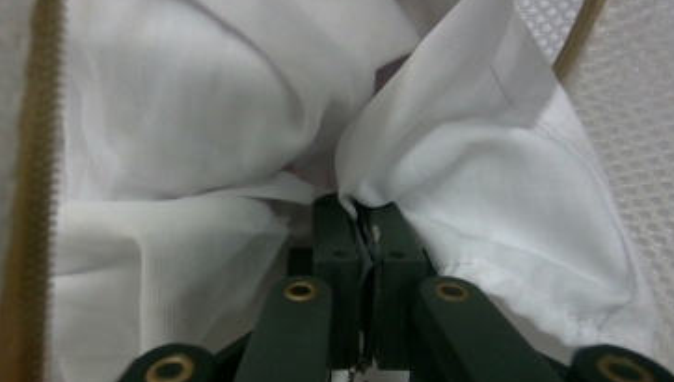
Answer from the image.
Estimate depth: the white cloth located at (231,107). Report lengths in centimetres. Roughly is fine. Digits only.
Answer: 9
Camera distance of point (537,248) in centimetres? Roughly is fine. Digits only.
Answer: 11
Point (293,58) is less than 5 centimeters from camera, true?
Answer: No
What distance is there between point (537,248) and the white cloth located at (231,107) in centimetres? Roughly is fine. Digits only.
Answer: 9
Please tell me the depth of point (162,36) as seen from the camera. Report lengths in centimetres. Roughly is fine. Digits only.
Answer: 9
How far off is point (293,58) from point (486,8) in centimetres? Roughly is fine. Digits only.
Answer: 5
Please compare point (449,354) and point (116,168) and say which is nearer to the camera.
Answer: point (449,354)
